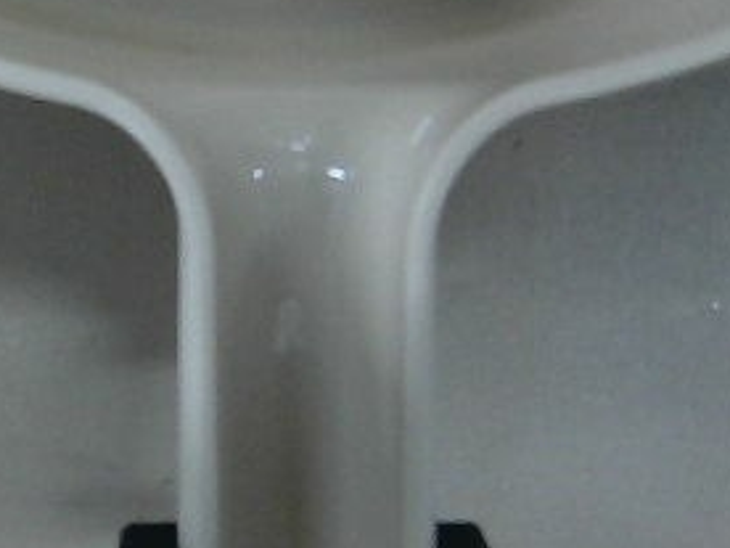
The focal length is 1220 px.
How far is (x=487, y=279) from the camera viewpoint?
0.246 m

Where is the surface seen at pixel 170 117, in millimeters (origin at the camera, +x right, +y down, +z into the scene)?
(-23, -19, 146)

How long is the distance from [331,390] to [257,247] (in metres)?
0.020

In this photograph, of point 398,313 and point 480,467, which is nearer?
point 398,313

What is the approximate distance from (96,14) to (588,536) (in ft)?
0.478

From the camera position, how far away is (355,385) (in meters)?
0.151

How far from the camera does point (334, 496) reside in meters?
0.151

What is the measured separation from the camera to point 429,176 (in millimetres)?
149

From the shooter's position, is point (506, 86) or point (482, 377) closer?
point (506, 86)

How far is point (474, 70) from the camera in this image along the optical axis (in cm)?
16.5

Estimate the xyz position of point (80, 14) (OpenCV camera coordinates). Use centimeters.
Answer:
(-4.4, -4.0, 18.8)

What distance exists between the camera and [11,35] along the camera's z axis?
0.168m

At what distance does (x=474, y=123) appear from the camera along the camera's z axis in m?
0.149

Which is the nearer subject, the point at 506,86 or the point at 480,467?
the point at 506,86

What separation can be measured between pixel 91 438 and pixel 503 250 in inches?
3.51

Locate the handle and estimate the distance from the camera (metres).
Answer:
[302,504], 0.151 metres

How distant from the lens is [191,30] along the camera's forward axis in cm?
19.1

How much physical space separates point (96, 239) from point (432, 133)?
102 millimetres
